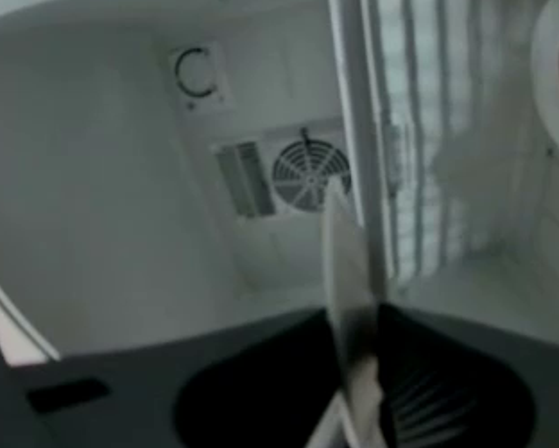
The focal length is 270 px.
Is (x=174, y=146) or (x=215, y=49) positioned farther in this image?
(x=174, y=146)

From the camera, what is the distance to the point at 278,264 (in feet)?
1.166

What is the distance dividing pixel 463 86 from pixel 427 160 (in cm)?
8.3

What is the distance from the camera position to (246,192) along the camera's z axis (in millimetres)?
300

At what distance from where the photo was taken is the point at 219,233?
0.339 m

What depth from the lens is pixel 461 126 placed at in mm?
210

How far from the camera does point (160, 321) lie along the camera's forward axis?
0.237 m

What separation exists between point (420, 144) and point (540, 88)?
13.0cm

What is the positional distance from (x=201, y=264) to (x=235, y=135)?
5.67 inches

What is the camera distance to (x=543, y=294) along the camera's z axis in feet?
0.713

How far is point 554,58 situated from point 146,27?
0.346 metres

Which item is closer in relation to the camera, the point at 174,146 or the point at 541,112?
the point at 541,112

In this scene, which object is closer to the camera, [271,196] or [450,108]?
[450,108]

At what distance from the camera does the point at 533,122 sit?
0.579 feet

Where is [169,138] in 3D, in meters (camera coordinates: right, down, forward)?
(-0.112, -0.080, 0.261)

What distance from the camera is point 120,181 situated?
0.207m

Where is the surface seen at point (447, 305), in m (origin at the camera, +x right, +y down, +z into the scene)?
(0.194, 0.106, 0.280)
